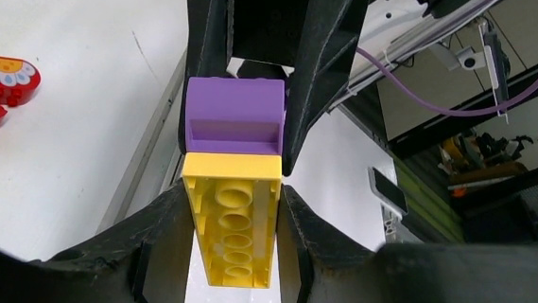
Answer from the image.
* **the purple lego est. width:** 3.1 centimetres
* **camera-to-purple lego distance:** 12.0 centimetres
